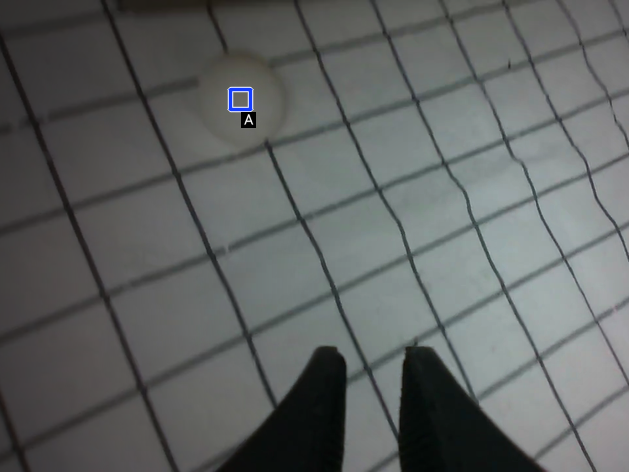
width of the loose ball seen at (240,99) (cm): 4.4
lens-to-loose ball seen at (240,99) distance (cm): 27.1
